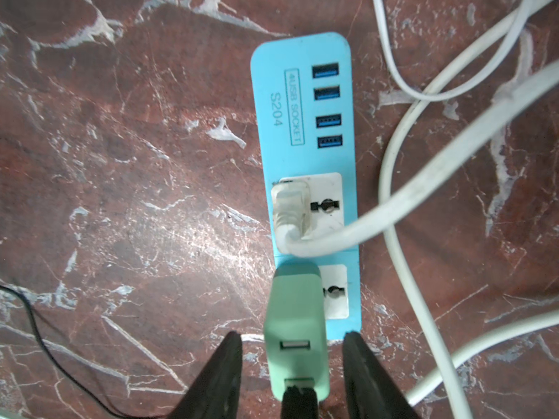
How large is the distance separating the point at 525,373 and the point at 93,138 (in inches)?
13.87

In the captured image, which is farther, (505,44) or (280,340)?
(505,44)

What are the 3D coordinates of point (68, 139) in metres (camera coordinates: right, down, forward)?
(-0.144, -0.045, 0.171)

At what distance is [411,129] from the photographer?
14.3 cm

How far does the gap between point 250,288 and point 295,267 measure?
62mm

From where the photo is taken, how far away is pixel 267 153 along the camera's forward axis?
127mm

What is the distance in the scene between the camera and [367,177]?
0.153m

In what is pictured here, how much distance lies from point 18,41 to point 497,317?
366 millimetres

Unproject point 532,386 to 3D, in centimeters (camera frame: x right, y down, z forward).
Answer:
(19.5, 12.7, 17.6)

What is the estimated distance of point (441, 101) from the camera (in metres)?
0.137

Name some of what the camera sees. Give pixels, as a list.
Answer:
- white cords [473,128]

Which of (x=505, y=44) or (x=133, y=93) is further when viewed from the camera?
(x=133, y=93)

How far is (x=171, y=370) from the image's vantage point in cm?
21.1

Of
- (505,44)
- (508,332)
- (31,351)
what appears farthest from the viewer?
(31,351)

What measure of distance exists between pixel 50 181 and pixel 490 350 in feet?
1.127

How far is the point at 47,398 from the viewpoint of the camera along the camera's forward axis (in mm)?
236

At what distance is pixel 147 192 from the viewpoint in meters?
0.174

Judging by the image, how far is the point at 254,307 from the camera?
0.187m
